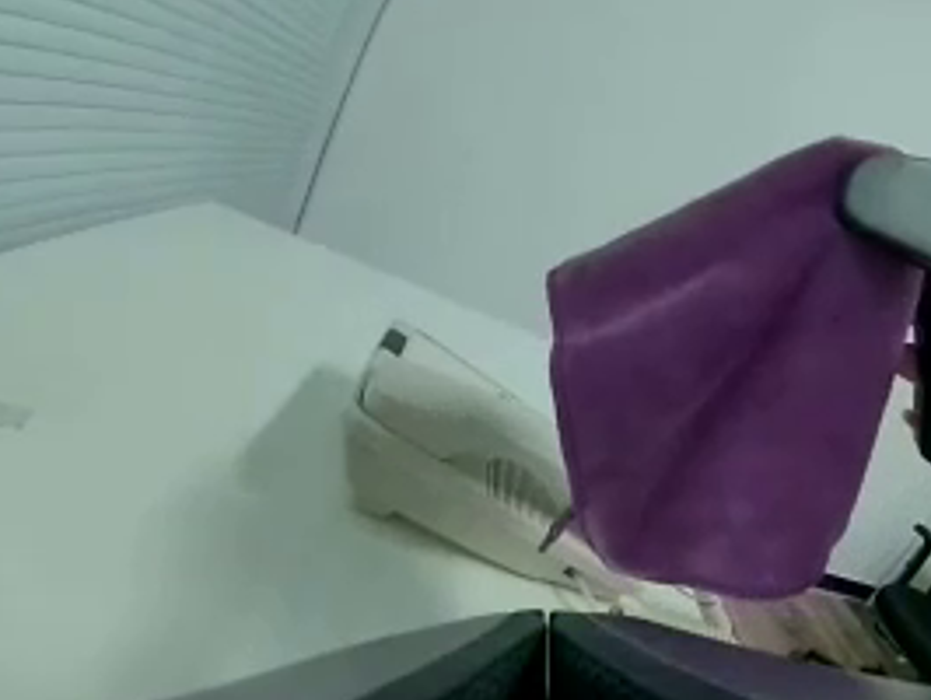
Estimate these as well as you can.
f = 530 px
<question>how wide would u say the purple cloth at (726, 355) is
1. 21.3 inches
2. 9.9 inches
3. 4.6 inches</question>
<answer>3.</answer>
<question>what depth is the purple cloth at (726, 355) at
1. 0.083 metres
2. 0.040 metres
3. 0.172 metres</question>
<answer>3.</answer>
